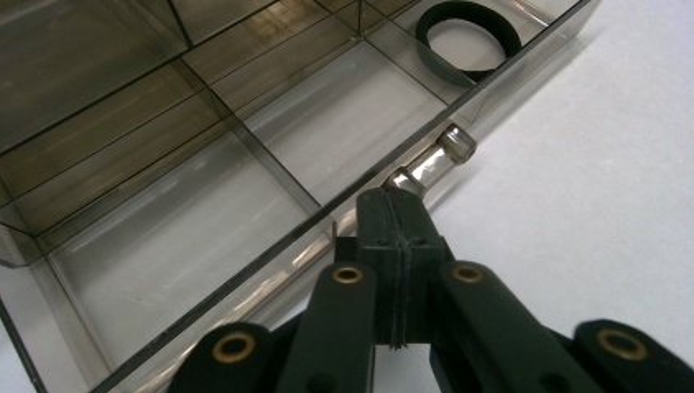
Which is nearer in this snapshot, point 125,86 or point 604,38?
point 125,86

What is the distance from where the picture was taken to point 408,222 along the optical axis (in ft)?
0.270

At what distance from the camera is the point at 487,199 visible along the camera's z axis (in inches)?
5.00

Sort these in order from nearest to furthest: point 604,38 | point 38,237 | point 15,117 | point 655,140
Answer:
1. point 15,117
2. point 38,237
3. point 655,140
4. point 604,38

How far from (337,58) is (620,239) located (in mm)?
129

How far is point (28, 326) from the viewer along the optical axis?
0.107 meters

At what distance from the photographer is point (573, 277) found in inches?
4.50

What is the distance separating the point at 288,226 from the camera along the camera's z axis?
0.401 feet

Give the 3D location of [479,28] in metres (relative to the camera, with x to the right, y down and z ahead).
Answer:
(0.062, -0.079, 0.167)

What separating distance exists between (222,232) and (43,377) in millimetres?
62

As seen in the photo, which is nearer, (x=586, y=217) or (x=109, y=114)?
(x=109, y=114)

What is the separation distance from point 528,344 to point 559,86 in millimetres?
137

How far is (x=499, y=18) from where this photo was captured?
0.160 m

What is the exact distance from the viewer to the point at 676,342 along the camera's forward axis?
10.5 cm

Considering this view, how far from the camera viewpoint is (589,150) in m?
0.137

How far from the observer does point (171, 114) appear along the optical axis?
0.384 ft

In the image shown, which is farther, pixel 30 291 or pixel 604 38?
pixel 604 38

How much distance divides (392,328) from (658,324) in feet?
0.302

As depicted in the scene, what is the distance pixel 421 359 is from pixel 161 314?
79mm

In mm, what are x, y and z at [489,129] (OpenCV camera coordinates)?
(56, -27, 141)

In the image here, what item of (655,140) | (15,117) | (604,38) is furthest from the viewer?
(604,38)

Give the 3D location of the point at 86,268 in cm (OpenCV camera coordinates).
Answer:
(-8.5, 2.4, 11.5)

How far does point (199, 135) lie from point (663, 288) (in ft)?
0.537
